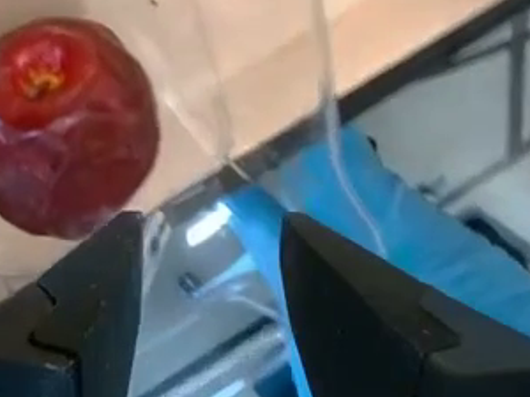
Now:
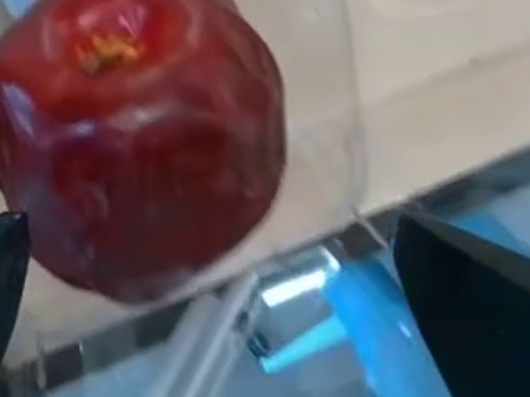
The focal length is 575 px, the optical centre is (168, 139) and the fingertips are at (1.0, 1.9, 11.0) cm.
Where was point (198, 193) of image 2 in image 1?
[105, 162]
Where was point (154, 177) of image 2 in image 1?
[78, 157]
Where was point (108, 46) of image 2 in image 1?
[39, 77]
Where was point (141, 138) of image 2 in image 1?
[69, 135]
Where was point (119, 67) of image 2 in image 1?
[49, 92]
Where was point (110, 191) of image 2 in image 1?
[54, 170]
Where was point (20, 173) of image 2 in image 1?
out of view
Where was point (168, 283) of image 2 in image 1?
[96, 221]
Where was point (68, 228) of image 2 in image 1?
[30, 196]
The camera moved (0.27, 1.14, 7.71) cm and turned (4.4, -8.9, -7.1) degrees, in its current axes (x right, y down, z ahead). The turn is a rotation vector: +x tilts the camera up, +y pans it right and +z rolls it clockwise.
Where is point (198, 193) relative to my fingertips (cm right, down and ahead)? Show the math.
In image 1: (105, 162)
Lens distortion: small, but the shift is too small to rely on once the turn is undone
Depth ~ 12.1 cm
Right of the camera = (x - centre x) * depth / focal length = (198 - 168) * 12.1 / 575 = 0.6 cm
Down from the camera = (y - centre y) * depth / focal length = (193 - 139) * 12.1 / 575 = 1.1 cm
Offset = (right, down, depth) - fingertips = (0.6, 1.1, 12.1) - (1.0, 1.9, 11.0) = (-0.4, -0.8, 1.1) cm
Between the fingers? maybe
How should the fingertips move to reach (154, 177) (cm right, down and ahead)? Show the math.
In image 1: (78, 157)
Lens distortion: small
With the camera's turn undone = (78, 157) rotated by (-4.4, 8.9, 7.1) degrees = (163, 195)
Shift in y = 195 - 177 = 18 px
Pixels from centre = 195 - 139 = 56 px
Depth = (focal length * move down - pixels from centre * move ahead) / shift = (575 * 1.14 - 56 * 7.71) / 18 = (655.5 - 431.76) / 18 = 223.74 / 18 = 12.4 cm
Right of the camera = (x - centre x) * depth / focal length = (154 - 168) * 12.4 / 575 = -0.3 cm
Down from the camera = (y - centre y) * depth / focal length = (177 - 139) * 12.4 / 575 = 0.8 cm
Offset = (right, down, depth) - fingertips = (-0.3, 0.8, 12.4) - (1.0, 1.9, 11.0) = (-1.3, -1.1, 1.4) cm
Between the fingers? no
